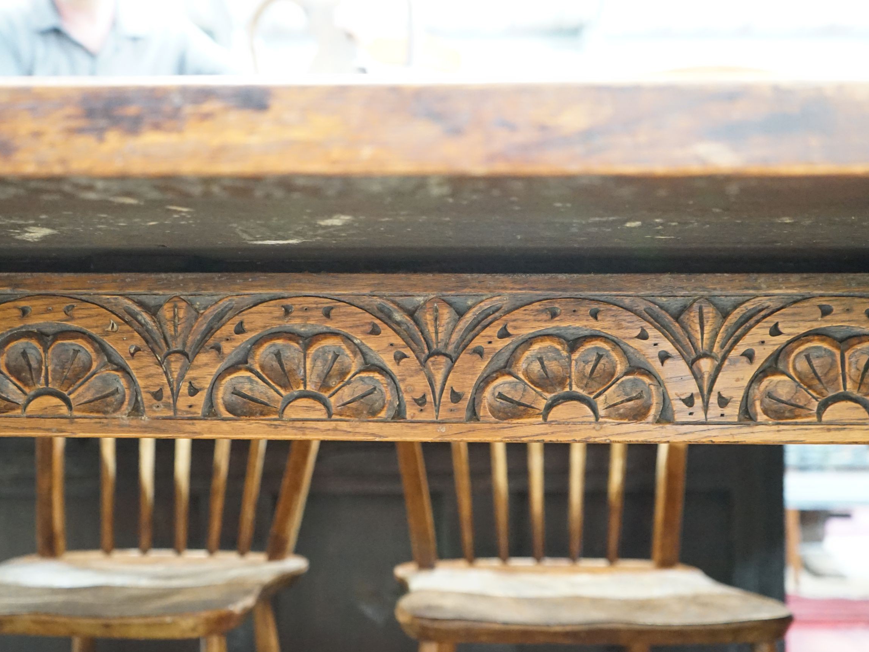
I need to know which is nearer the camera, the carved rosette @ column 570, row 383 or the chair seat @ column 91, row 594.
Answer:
the carved rosette
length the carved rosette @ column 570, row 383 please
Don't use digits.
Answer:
eleven centimetres
